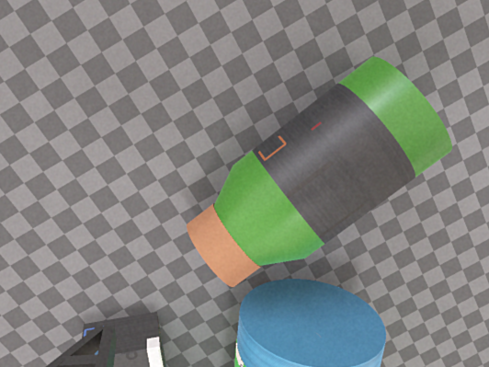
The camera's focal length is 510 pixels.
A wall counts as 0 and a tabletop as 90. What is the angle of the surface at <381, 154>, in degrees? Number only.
81
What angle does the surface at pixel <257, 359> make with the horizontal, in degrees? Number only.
60
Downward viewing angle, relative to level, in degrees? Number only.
65
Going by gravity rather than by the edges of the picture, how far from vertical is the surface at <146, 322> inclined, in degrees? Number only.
0
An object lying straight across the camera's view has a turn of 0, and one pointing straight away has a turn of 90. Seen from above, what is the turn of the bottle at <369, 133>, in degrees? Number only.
37
